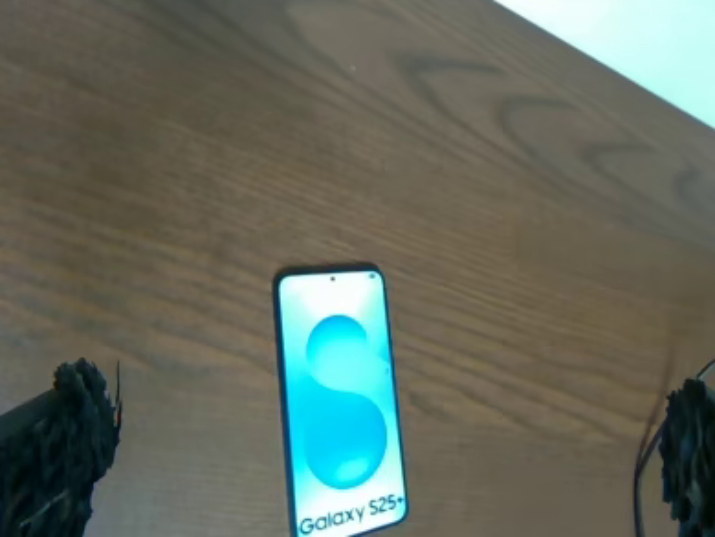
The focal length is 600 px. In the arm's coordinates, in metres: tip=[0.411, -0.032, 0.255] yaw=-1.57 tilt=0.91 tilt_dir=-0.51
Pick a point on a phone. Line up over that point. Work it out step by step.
Phone: pixel (338, 382)
Spot straight below the gripper: (119, 397)
Offset right in the image ≈ 0.122 m
Offset up in the image ≈ 0.010 m
Image right, in the arm's axes = (cos(yaw), sin(yaw)) = (cos(-1.57), sin(-1.57)) = (0.001, -1.000)
Image up, in the arm's axes = (-sin(yaw), cos(yaw)) = (1.000, 0.001)
Move = offset right × image right + offset up × image up = 0.122 × (0.001, -1.000) + 0.010 × (1.000, 0.001) = (0.010, -0.122) m
New position = tip + move = (0.411, -0.032) + (0.010, -0.122) = (0.421, -0.154) m
Distance to move = √(0.010² + (-0.122)²) = 0.122 m
Lined up already (within 0.02 m)? 0.122 ≥ 0.02, so no
